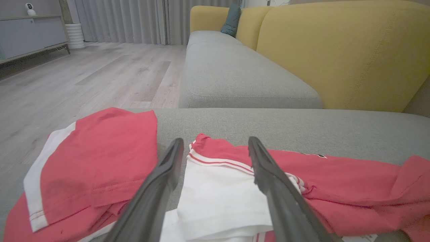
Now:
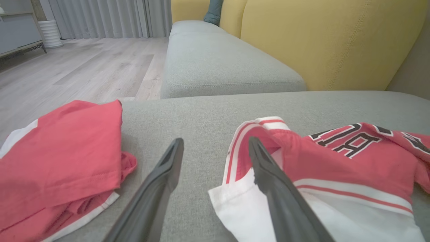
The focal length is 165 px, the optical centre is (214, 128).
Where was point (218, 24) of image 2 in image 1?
[235, 35]
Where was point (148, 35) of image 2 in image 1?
[166, 42]
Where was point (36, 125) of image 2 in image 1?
[74, 128]
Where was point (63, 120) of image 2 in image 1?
[103, 125]
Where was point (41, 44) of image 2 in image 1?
[66, 45]
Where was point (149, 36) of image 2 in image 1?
[166, 43]
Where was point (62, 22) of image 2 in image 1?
[87, 26]
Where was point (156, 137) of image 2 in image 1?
hidden
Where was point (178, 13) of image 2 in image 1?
[196, 23]
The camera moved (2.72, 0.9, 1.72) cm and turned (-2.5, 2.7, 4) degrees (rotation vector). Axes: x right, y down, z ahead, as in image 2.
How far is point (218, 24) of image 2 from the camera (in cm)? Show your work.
Same point in image 1: (235, 35)
Lens distortion: small
With the camera's turn undone = (235, 35) rotated by (2.5, -2.7, -4) degrees = (221, 25)
Shift in x = 221 - 218 = 3 px, too small to triangulate
Depth ~ 210.1 cm
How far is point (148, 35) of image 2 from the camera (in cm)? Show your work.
Same point in image 1: (166, 42)
Lens distortion: small
With the camera's turn undone = (166, 42) rotated by (2.5, -2.7, -4) degrees = (150, 35)
Shift in x = 150 - 148 = 2 px, too small to triangulate
Depth ~ 318.0 cm
